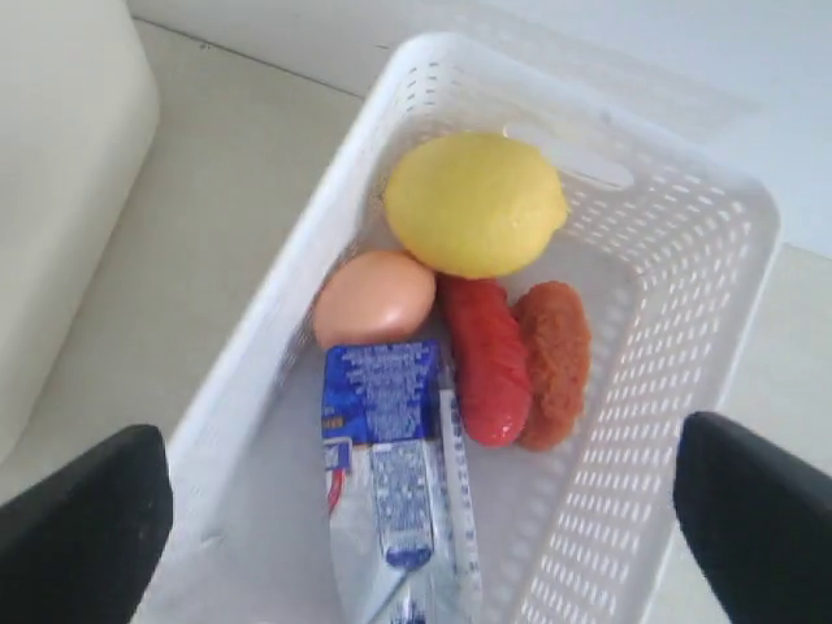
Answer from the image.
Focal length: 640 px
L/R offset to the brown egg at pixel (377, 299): Left: 1.4 cm.
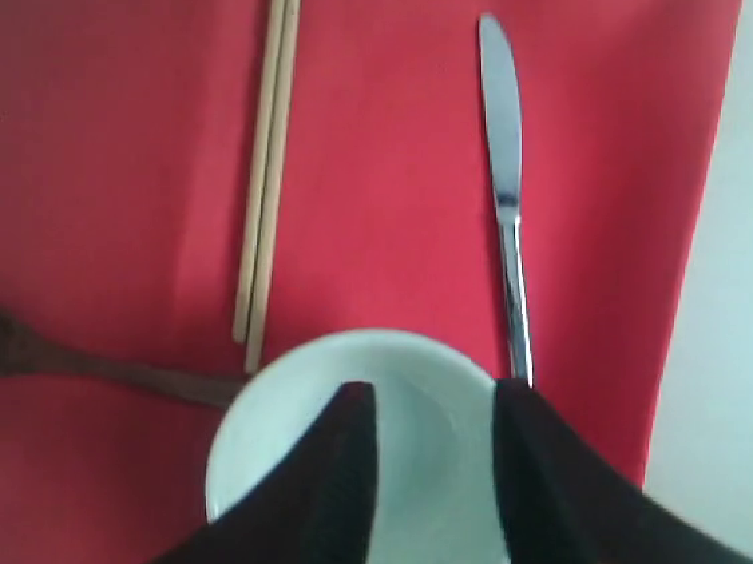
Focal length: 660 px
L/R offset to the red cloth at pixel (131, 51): Left: 13.6 cm.
